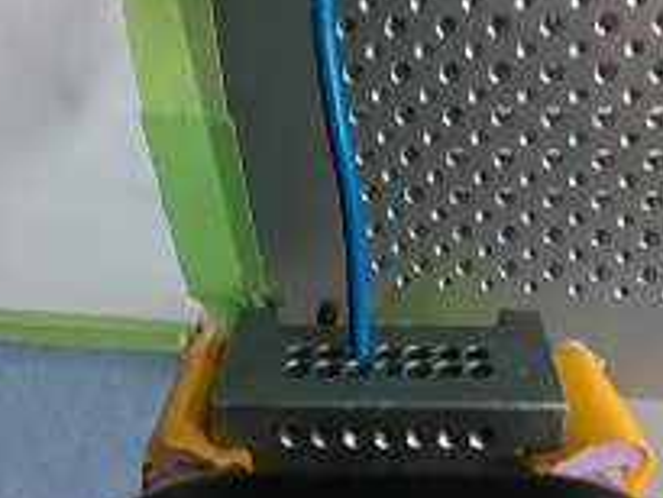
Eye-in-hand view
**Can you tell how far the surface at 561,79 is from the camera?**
37.3 centimetres

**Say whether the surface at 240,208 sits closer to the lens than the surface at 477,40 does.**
no

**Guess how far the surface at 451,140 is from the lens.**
40.2 centimetres

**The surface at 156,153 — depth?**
44.5 centimetres

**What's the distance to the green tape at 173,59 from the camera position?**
41.2 centimetres

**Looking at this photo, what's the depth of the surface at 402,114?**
40.4 centimetres

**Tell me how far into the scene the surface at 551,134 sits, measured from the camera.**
38.8 centimetres

